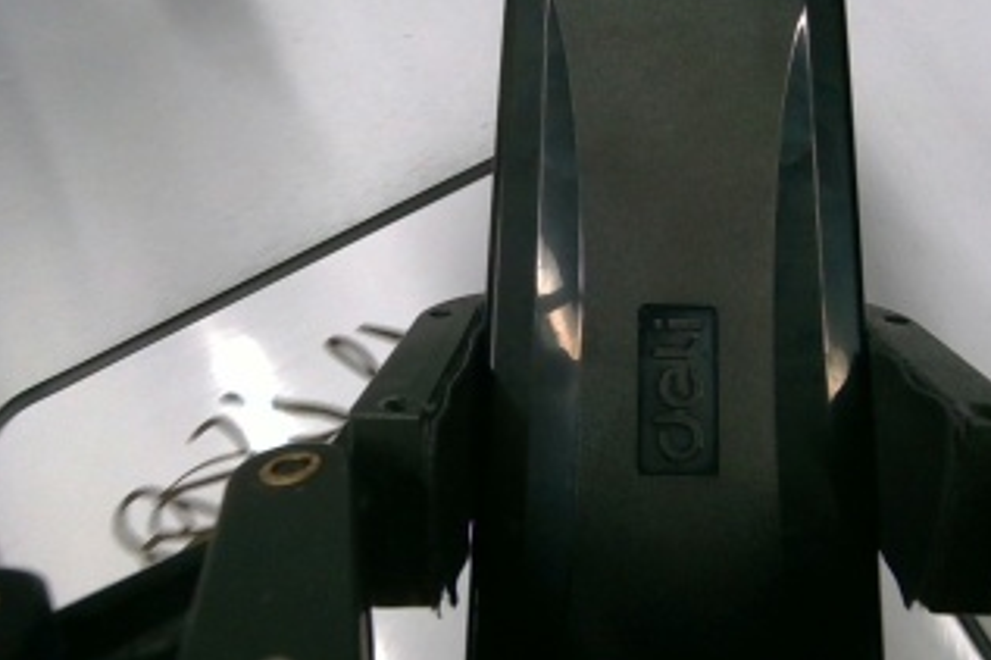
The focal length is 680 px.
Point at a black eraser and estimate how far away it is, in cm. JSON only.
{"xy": [676, 308], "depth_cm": 7.6}
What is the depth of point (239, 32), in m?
0.166
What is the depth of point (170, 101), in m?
0.161
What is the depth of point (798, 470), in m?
0.074
